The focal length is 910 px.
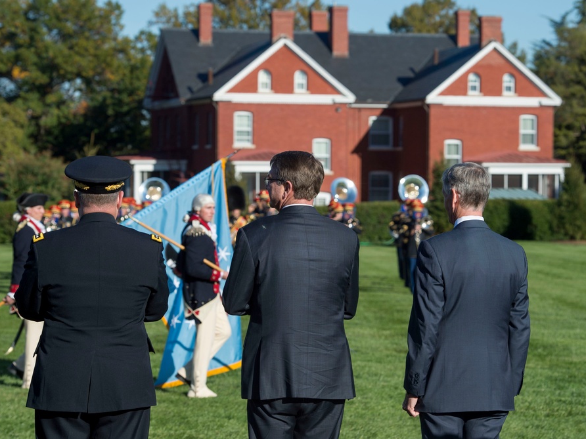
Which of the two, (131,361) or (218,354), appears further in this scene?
(218,354)

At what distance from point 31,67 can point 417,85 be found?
1016 inches

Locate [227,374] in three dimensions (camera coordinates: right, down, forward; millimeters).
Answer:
(-743, 1762, 10363)

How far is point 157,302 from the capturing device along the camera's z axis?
4535mm

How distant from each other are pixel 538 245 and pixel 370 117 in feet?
48.6

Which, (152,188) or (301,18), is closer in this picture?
(152,188)

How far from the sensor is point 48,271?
170 inches

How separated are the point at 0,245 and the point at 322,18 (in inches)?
962

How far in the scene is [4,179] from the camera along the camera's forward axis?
1676 inches

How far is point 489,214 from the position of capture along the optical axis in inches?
1562

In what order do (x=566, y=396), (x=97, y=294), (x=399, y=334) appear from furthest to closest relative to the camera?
(x=399, y=334) → (x=566, y=396) → (x=97, y=294)

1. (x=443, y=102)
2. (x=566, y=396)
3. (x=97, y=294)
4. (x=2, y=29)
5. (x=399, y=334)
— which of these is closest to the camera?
(x=97, y=294)

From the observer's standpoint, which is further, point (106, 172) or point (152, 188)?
point (152, 188)

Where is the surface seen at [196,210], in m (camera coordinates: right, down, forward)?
(-0.96, -0.09, 9.01)

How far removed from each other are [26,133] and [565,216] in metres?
34.6

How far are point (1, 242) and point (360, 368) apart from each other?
32151 millimetres

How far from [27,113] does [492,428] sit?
2297 inches

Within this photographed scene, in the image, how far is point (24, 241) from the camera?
975 centimetres

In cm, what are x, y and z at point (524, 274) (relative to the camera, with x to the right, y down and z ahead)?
(122, 29, 483)

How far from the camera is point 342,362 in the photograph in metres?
4.67

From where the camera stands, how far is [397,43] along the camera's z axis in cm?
5360

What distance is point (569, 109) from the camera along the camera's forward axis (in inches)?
2239

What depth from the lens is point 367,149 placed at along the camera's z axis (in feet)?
158
